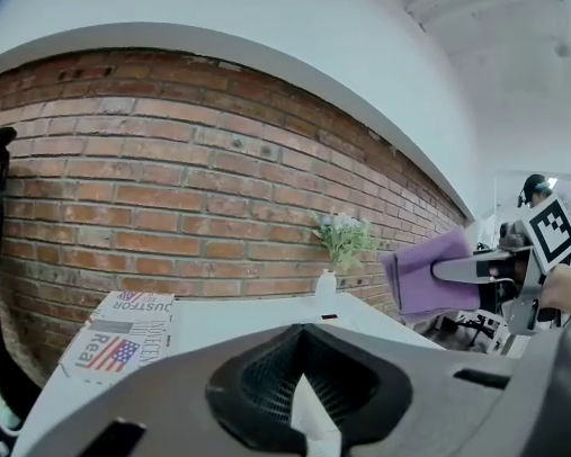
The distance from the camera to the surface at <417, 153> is 64 cm.
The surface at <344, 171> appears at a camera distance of 60 cm.
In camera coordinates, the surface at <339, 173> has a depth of 60 cm.
